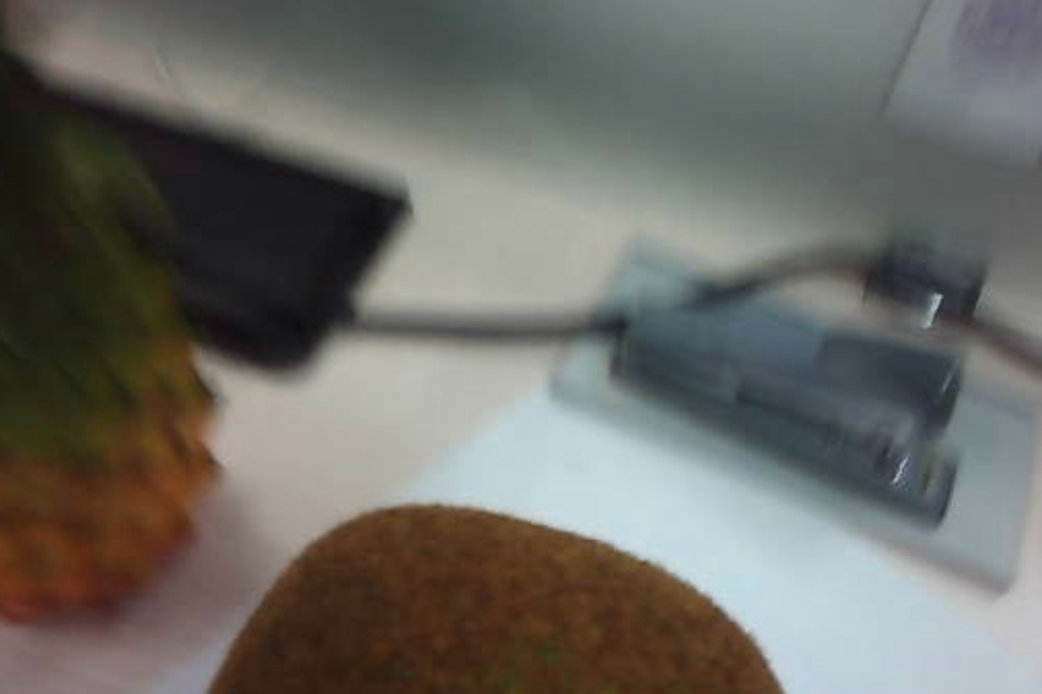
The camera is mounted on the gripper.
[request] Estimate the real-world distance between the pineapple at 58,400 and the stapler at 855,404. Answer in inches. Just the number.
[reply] 9.7
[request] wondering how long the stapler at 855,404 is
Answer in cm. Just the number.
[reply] 12.0
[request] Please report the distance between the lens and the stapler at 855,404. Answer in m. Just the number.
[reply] 0.331
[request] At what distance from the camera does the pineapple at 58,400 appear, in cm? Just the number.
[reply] 22.6
